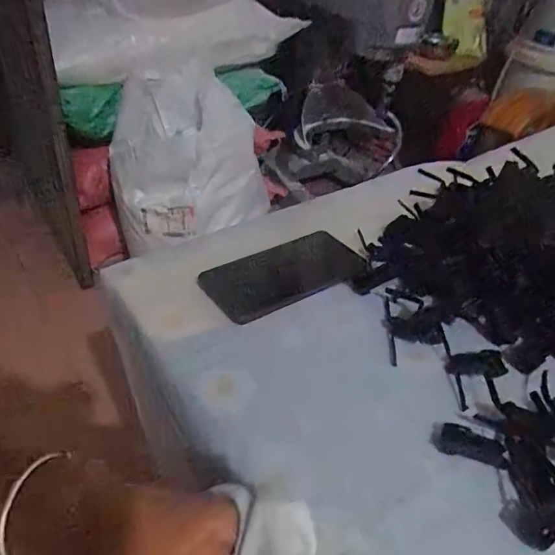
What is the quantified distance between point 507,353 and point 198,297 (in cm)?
28.7

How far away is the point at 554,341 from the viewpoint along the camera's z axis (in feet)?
1.421

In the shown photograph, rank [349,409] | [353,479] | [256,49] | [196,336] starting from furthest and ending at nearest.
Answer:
[256,49], [196,336], [349,409], [353,479]

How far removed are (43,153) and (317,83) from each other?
0.759m

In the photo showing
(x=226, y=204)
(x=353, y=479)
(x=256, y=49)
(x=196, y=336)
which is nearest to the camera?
(x=353, y=479)

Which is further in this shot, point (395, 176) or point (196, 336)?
point (395, 176)

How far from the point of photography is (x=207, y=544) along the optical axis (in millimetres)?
192

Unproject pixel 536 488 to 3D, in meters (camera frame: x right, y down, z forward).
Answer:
(0.181, 0.148, 0.344)

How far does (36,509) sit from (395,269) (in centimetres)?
38.1

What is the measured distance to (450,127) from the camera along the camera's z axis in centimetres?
155.5

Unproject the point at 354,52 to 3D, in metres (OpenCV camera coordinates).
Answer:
(0.210, -0.617, 1.346)

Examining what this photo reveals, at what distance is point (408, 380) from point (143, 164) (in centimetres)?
82.7

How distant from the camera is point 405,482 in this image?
1.123 ft

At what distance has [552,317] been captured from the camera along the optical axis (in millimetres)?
438

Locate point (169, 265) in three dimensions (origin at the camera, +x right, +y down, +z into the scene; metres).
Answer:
(-0.109, -0.012, 0.498)

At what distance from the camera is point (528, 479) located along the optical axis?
1.144ft

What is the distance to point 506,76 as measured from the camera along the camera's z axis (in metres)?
1.432

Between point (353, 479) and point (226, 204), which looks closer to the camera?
point (353, 479)

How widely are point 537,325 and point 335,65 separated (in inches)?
43.98

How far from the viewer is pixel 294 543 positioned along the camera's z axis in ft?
0.669

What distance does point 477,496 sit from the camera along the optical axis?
0.339m

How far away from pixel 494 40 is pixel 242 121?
874mm
